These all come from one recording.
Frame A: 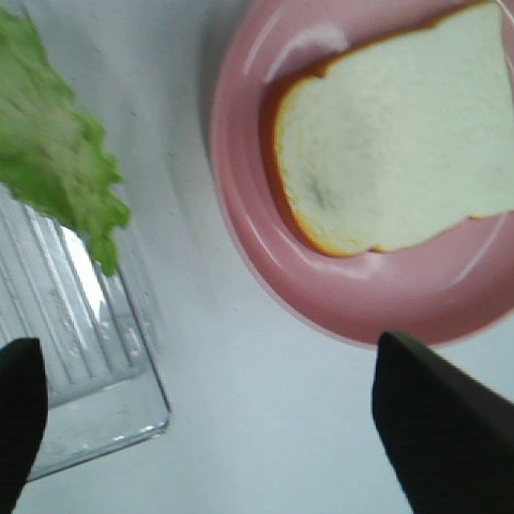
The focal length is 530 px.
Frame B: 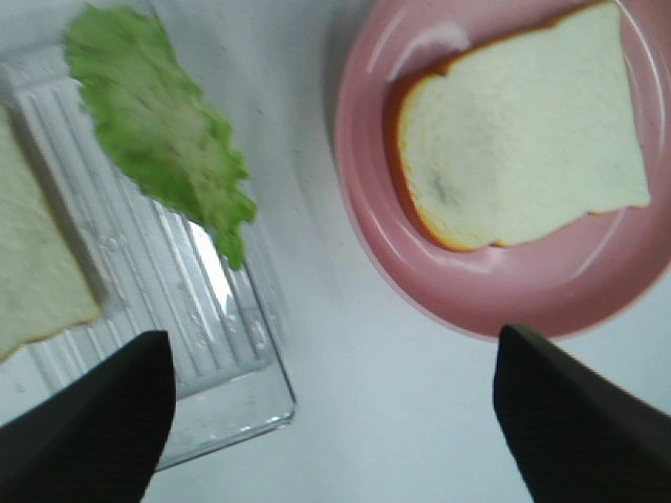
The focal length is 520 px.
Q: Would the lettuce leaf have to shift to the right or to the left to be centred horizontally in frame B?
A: right
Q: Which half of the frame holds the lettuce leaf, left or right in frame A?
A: left
